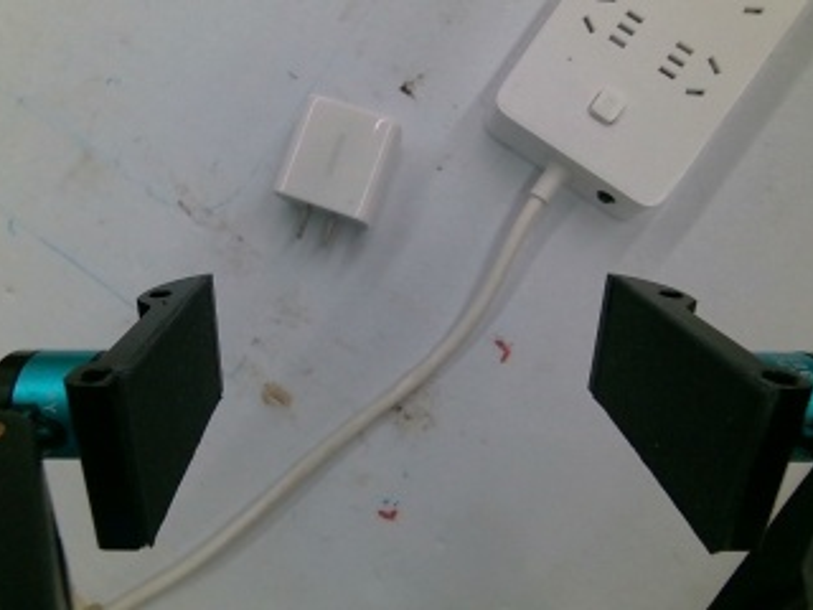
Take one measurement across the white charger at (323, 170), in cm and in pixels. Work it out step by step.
Real size ≈ 4.8 cm
Opposite edges: (284, 157), (383, 190)
Size in pixels = √((383 - 284)² + (190 - 157)²) = 104 px
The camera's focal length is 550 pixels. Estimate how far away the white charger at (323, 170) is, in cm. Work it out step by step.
Distance = focal length × real size / size in pixels = 550 × 4.8 / 104 = 25.4 cm
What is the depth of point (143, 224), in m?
0.28
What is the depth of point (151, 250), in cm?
28.3
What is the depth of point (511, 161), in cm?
26.9
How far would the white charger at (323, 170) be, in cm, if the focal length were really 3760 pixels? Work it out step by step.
Distance = focal length × real size / size in pixels = 3760 × 4.8 / 104 = 173.5 cm
